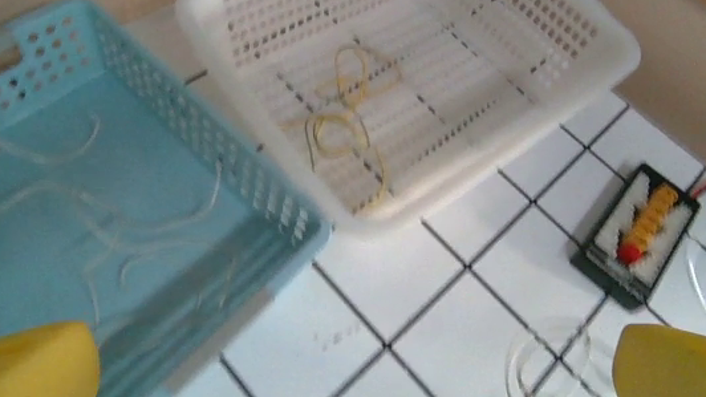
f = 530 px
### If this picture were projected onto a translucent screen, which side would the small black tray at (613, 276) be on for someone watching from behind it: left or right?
Left.

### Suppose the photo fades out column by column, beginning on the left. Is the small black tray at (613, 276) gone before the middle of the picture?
No.

